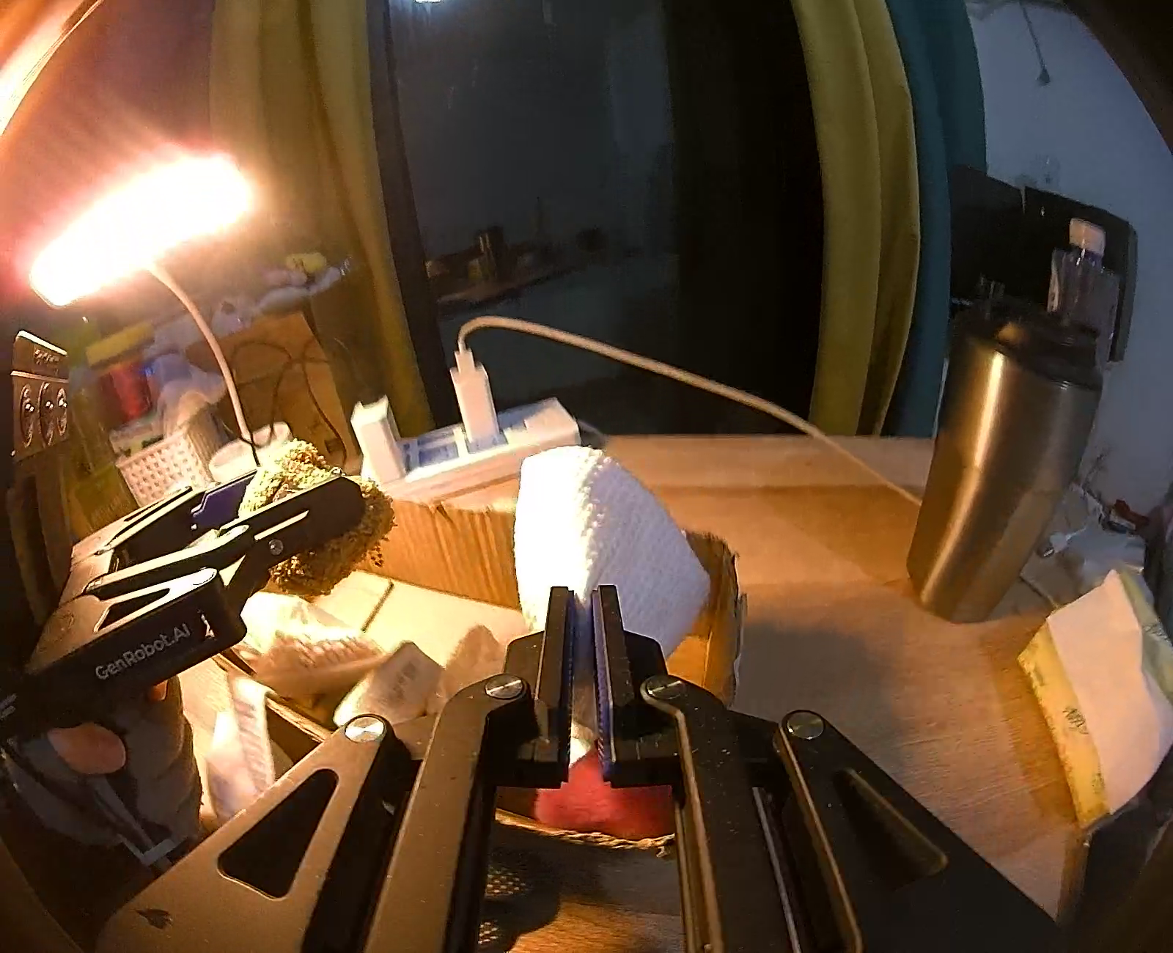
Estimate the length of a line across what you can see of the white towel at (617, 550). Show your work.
Real size ≈ 7.0 cm
Opposite edges: (515, 529), (704, 569)
Size in the image = √((704 − 515)² + (569 − 529)²) = 193 px
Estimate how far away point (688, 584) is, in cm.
15.4
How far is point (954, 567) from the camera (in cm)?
17.4
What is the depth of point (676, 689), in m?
0.080
